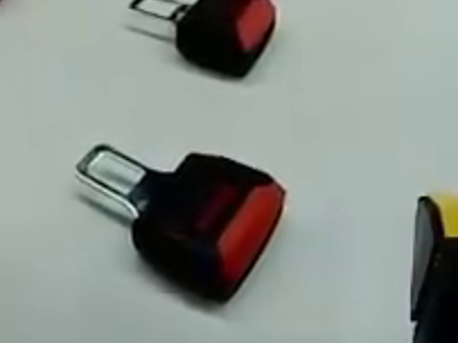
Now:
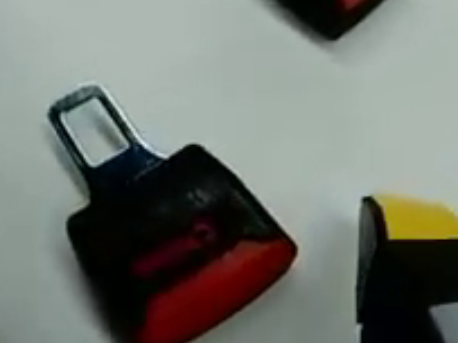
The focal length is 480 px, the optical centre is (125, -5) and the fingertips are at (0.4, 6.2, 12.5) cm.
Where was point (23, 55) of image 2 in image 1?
[25, 147]
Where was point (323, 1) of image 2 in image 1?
[229, 54]
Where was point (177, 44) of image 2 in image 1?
[137, 108]
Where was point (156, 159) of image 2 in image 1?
[167, 172]
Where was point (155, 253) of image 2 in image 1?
[205, 212]
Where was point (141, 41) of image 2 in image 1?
[111, 113]
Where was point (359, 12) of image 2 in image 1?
[254, 56]
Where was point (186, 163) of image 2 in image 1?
[194, 163]
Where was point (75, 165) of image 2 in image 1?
[115, 197]
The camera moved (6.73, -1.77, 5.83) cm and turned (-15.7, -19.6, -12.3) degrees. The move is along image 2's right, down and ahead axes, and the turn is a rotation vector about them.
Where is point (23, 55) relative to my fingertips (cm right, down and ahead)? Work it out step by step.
Match in image 1: (25, 147)
Lens distortion: large, but it mostly cancels out here
With the camera's turn undone = (25, 147) rotated by (15.7, 19.6, 12.3) degrees = (177, 3)
Disparity in x = 177 - 23 = 154 px
Pixels from centre = 177 - 125 = 52 px
Depth = (focal length × move right - pixels from centre × move ahead) / disparity = (480 × 6.73 - 52 × 5.83) / 154 = (3230.4 - 303.16) / 154 = 2927.24 / 154 = 19.0 cm
Right of the camera = (x - centre x) × depth / focal length = (23 - 125) × 19.0 / 480 = -4.0 cm
Down from the camera = (y - centre y) × depth / focal length = (55 - (-5)) × 19.0 / 480 = 2.4 cm
From the fingertips = (right, down, depth) - fingertips = (-4.0, 2.4, 19.0) - (0.4, 6.2, 12.5) = (-4.4, -3.8, 6.5) cm
Between the fingers? no
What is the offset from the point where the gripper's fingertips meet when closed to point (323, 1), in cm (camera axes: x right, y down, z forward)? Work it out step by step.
Match in image 1: (229, 54)
Lens distortion: too large to triangulate
Depth by eye ≈ 16.8 cm
Right of the camera ≈ 7.4 cm
Down from the camera ≈ 0.2 cm
From the fingertips = (right, down, depth) - fingertips = (7.4, 0.2, 16.8) - (0.4, 6.2, 12.5) = (7.0, -6.0, 4.3) cm
Between the fingers? no
